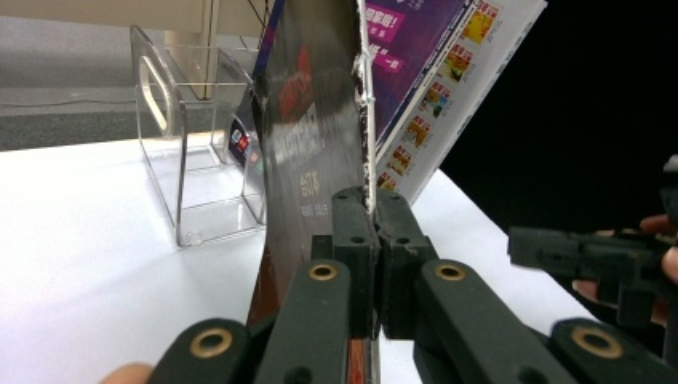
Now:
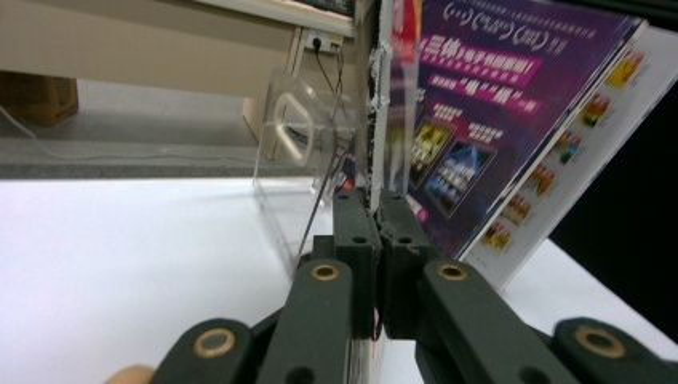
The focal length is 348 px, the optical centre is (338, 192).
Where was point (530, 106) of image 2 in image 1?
[394, 64]
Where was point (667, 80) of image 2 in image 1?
[515, 38]
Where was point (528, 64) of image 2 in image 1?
[393, 19]
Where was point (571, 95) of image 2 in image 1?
[426, 55]
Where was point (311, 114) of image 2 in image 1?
[165, 83]
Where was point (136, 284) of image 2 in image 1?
[0, 272]
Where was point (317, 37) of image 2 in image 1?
out of view
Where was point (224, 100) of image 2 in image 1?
hidden
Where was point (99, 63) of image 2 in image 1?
out of view
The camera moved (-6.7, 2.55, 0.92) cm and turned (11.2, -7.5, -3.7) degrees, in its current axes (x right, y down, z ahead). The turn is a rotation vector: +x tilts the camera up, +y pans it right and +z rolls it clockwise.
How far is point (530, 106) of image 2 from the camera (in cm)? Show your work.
In image 1: (394, 64)
Lens distortion: small
Corrected for the turn = (394, 64) rotated by (-11.2, 7.5, 3.7) degrees = (444, 139)
Shift in x = 444 − 530 = -86 px
Pixels from centre = 444 − 338 = 106 px
Depth = (focal length × move right − pixels from centre × move ahead) ÷ shift = (348 × (-6.7) − 106 × 0.92) ÷ (-86) = (-2331.6 − 97.52) ÷ (-86) = -2429.12 ÷ (-86) = 28.2 cm
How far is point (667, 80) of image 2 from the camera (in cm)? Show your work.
In image 1: (515, 38)
Lens distortion: small
Corrected for the turn = (515, 38) rotated by (-11.2, 7.5, 3.7) degrees = (571, 118)
Shift in x = 571 − 667 = -96 px
Pixels from centre = 571 − 338 = 233 px
Depth = (focal length × move right − pixels from centre × move ahead) ÷ shift = (348 × (-6.7) − 233 × 0.92) ÷ (-96) = (-2331.6 − 214.36) ÷ (-96) = -2545.96 ÷ (-96) = 26.5 cm
